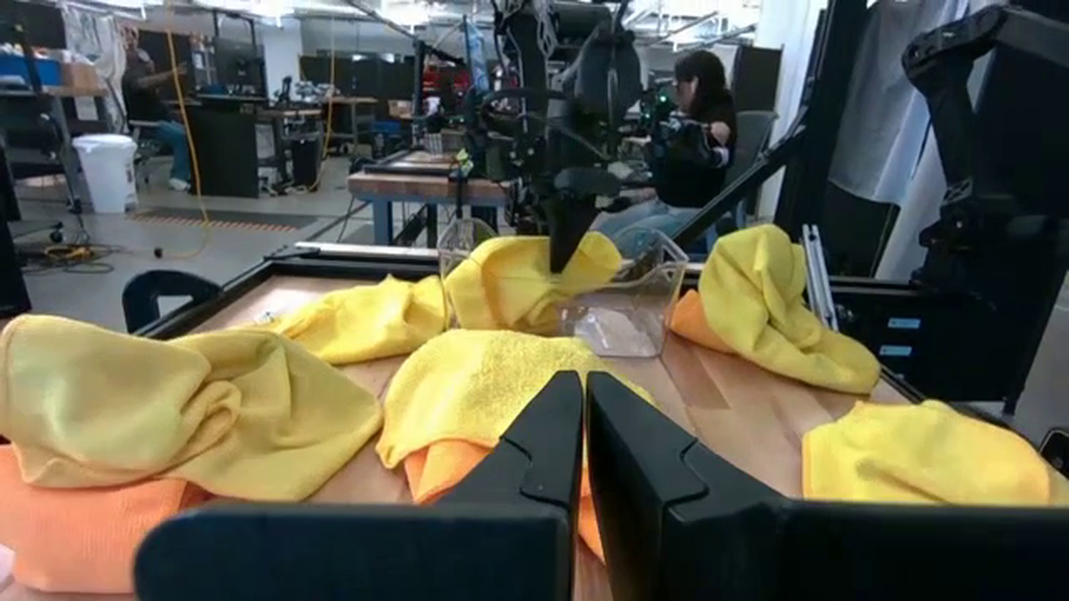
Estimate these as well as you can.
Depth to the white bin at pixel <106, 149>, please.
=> ~3646 mm
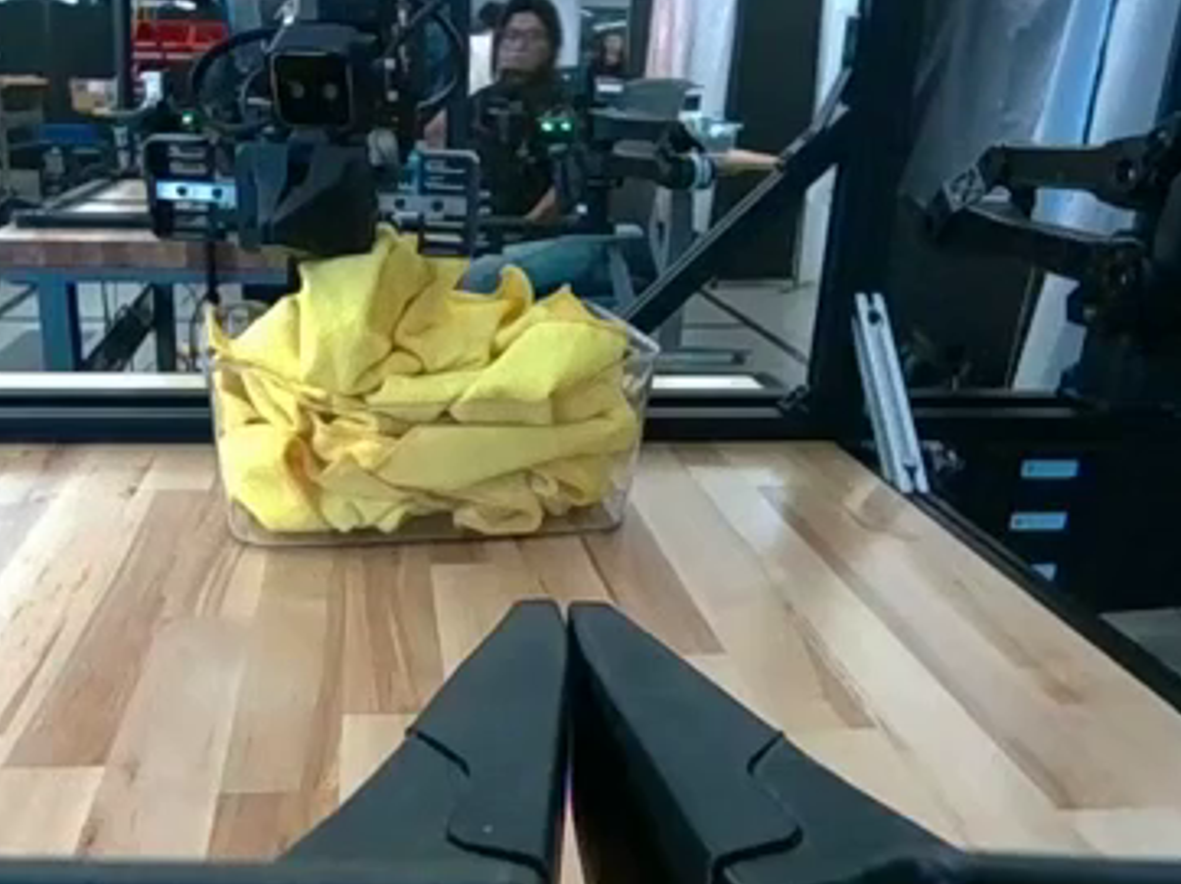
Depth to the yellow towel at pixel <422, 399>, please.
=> ~561 mm
